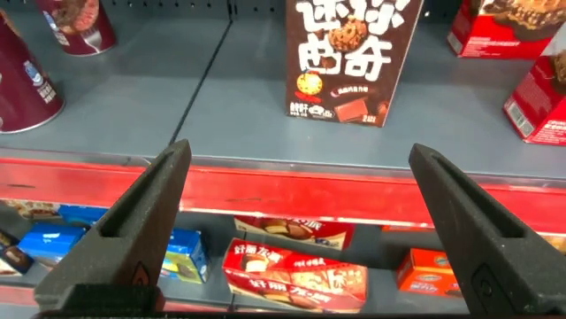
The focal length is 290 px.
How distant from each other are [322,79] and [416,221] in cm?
13.8

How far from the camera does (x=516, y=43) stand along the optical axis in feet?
1.06

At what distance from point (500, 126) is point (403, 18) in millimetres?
145

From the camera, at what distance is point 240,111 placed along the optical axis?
11.18 inches

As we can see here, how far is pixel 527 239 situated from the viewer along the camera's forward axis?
75mm

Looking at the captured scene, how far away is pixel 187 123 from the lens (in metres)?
0.27

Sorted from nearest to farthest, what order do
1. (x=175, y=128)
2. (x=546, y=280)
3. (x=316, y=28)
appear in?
(x=546, y=280) → (x=316, y=28) → (x=175, y=128)

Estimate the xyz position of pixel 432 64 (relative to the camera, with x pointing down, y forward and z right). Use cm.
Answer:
(-11.0, 33.4, 17.8)

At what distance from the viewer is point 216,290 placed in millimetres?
545

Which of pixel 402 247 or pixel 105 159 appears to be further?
pixel 402 247

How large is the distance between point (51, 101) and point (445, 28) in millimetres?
483

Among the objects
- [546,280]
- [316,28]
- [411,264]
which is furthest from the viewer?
[411,264]

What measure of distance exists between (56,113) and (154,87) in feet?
0.31

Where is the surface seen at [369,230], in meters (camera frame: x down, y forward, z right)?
(0.156, 0.626, 0.193)

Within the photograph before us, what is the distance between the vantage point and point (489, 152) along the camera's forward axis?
0.23m

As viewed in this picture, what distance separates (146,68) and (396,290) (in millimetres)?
556

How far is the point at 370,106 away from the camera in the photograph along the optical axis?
0.25 m

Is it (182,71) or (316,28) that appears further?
(182,71)

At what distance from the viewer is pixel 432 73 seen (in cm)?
31.9

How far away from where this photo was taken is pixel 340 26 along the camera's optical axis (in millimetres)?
212

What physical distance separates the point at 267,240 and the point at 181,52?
1.317 feet

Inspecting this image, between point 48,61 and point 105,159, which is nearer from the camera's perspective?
point 105,159

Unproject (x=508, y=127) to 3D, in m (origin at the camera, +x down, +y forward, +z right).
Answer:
(-0.029, 0.256, 0.205)
